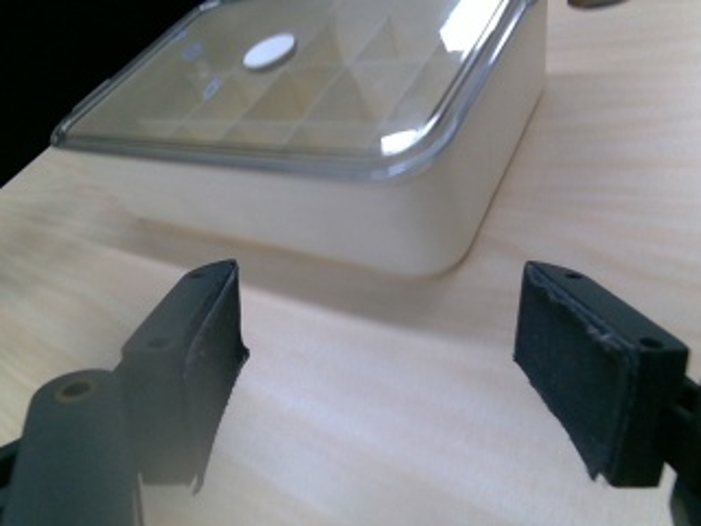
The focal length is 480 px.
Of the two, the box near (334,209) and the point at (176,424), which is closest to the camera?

point at (176,424)

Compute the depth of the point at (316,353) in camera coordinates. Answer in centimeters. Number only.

23.5

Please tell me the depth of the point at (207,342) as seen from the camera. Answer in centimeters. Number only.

7.7

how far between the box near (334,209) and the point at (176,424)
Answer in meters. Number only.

0.161

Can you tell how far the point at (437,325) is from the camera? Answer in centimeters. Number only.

22.4

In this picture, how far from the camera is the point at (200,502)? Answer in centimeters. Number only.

20.4

